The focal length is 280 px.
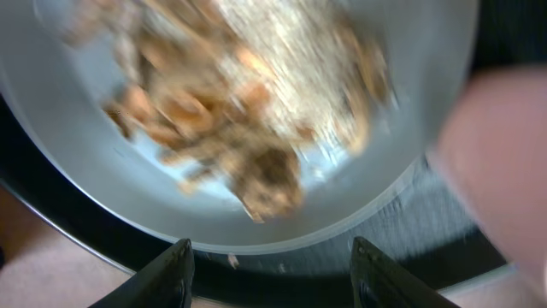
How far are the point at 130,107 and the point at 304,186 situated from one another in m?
0.097

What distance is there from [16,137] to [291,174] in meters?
0.138

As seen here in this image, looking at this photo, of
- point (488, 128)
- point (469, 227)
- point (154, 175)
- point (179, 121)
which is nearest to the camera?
point (488, 128)

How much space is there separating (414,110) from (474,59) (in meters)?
0.037

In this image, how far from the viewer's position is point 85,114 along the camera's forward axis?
133 millimetres

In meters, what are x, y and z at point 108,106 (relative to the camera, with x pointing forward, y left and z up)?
(0.134, 0.080, 0.023)

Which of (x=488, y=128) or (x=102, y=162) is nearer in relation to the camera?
(x=488, y=128)

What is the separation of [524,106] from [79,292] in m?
0.269

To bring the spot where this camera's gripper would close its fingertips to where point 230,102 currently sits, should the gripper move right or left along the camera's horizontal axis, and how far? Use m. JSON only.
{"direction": "left", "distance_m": 0.018}

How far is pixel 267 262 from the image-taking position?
0.180m

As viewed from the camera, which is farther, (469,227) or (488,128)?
(469,227)

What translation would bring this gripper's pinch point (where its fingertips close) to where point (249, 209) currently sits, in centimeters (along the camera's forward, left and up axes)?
(3.4, 1.0, 0.8)

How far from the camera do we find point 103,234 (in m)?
0.154

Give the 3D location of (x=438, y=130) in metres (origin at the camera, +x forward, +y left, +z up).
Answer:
(0.130, -0.077, 0.011)

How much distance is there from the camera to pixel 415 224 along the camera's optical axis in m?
0.171

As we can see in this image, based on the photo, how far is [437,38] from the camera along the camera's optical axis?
12.2cm

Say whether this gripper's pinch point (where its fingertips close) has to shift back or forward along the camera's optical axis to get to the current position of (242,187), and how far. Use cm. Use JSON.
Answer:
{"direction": "forward", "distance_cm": 2.8}

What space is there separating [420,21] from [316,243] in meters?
0.131

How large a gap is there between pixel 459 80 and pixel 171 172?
0.468 feet

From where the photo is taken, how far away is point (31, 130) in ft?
0.398

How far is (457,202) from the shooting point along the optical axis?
164mm

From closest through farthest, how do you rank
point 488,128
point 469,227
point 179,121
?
point 488,128
point 179,121
point 469,227

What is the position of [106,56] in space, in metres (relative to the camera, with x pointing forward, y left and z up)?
(0.125, 0.076, 0.044)

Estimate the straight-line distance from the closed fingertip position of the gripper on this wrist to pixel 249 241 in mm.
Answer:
58

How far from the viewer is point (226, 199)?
0.498ft

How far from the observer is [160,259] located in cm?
7.6
